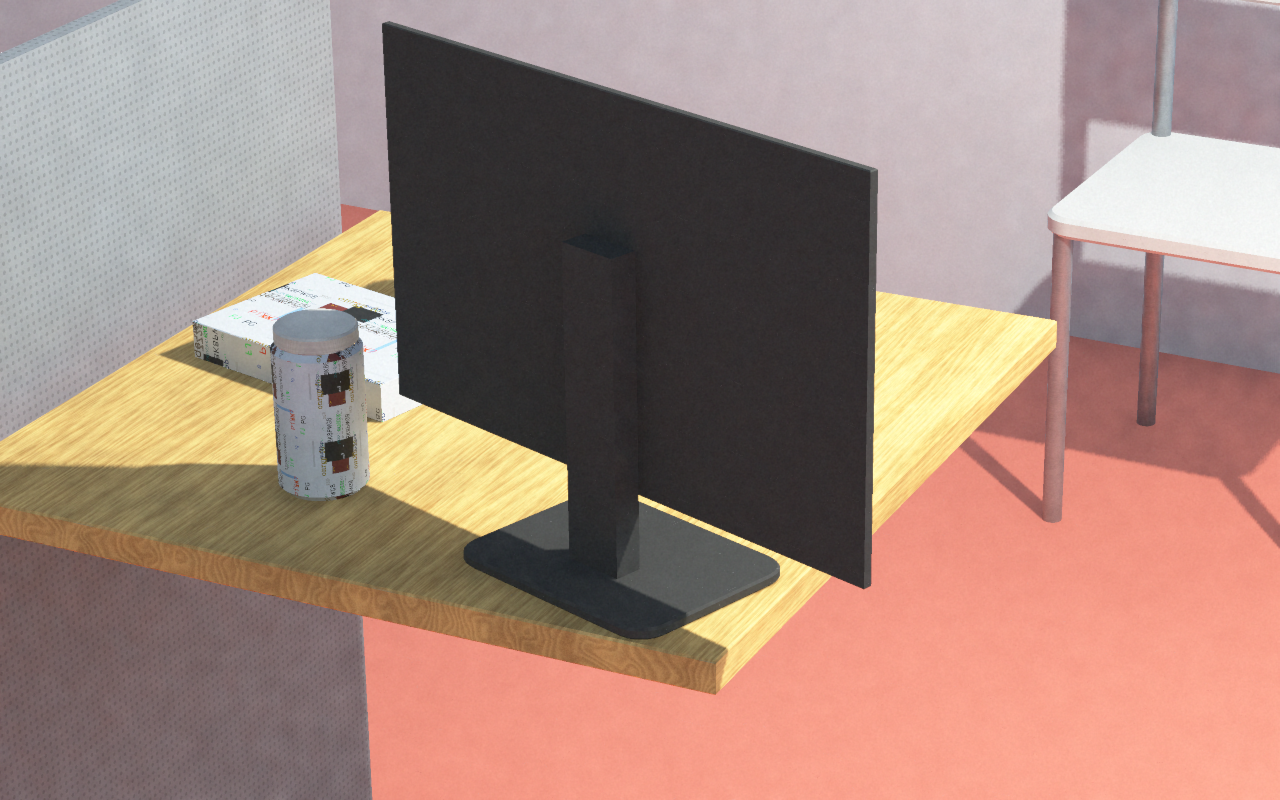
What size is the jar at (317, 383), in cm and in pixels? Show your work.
Physical size: about 16.1 cm
Endpoints: (314, 309), (324, 500)
Apparent size = sqrt((324 - 314)^2 + (500 - 309)^2) = 191 px
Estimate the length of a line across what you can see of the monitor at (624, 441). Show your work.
Physical size: about 41.4 cm
Endpoints: (621, 635), (630, 94)
Apparent size = sqrt((630 - 621)^2 + (635 - 94)^2) = 541 px
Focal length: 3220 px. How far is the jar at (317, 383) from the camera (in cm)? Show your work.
Distance = focal length * physical size / apparent size = 3220 * 16.1 / 191 = 271.4 cm
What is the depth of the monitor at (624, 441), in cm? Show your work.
Distance = focal length * physical size / apparent size = 3220 * 41.4 / 541 = 246.4 cm
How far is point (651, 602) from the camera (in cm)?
250.3
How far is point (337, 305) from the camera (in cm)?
301.6
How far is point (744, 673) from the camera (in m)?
4.16
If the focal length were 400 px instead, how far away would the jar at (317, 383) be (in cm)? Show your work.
Distance = focal length * physical size / apparent size = 400 * 16.1 / 191 = 33.7 cm
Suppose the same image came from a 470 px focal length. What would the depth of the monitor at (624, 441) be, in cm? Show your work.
Distance = focal length * physical size / apparent size = 470 * 41.4 / 541 = 36.0 cm
